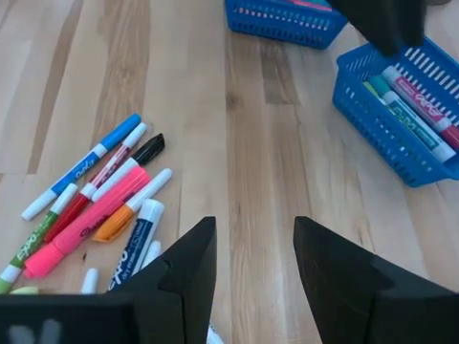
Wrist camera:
The distance from the fingertips to the green cap @ (376, 80) is 0.318 m.
The distance from the fingertips to the green-and-white marker @ (10, 273) is 0.223 m.
